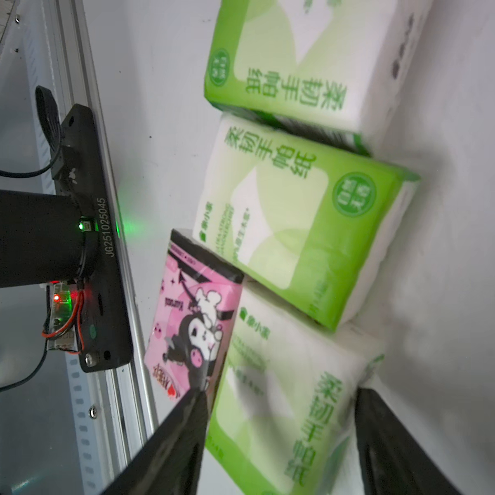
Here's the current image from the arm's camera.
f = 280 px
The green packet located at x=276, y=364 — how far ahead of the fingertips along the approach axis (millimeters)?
8 millimeters
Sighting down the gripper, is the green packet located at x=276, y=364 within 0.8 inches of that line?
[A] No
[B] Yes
B
